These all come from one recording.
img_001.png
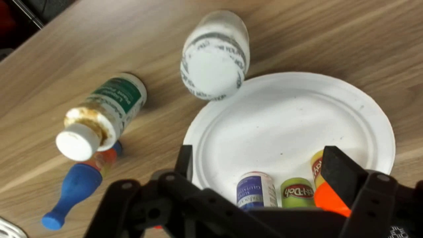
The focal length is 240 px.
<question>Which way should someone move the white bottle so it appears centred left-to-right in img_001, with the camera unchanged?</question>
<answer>Right</answer>
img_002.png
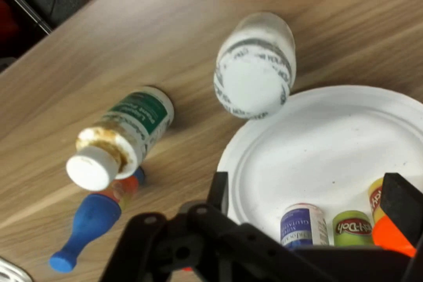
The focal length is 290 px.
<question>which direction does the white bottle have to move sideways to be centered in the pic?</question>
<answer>Right</answer>
